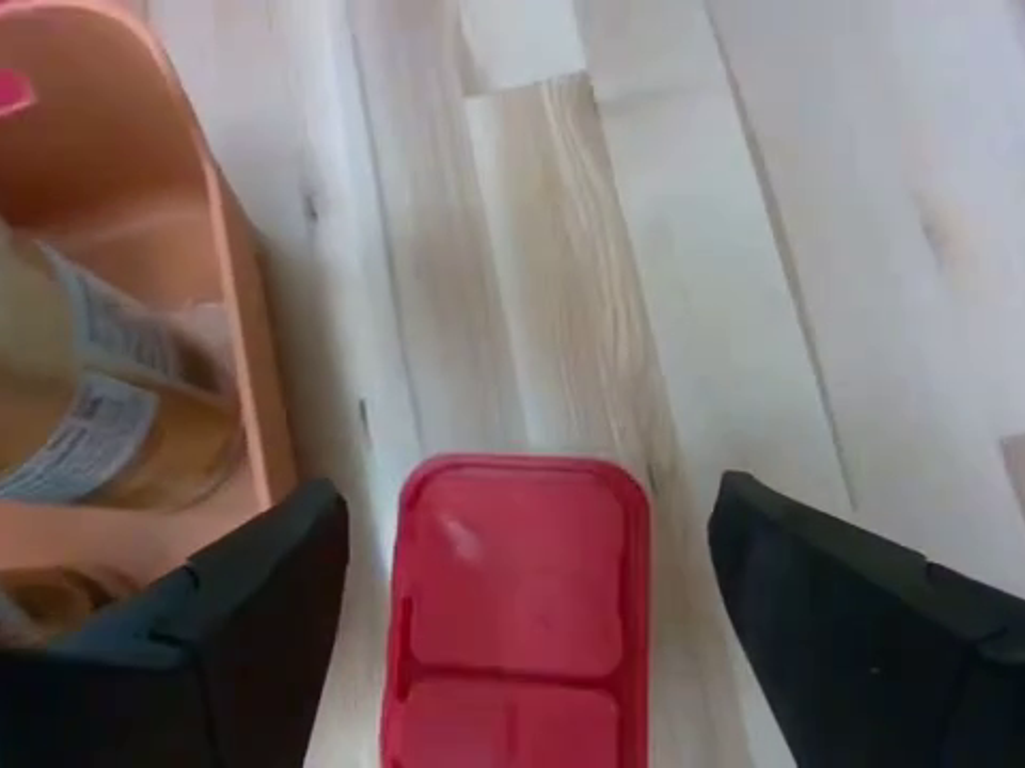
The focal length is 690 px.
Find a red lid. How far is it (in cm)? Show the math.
Position in the image: (515, 675)
Opposite edges: (393, 612), (645, 612)
Size in the image = 645 − 393 = 252 px
True size ≈ 4.4 cm
Distance from the camera = focal length × true size / size in the image = 690 × 4.4 / 252 = 12.0 cm
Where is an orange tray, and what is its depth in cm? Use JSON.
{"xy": [88, 163], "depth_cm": 21.8}
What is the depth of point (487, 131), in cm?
23.8
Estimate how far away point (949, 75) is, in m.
0.22
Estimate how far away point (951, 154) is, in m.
0.22
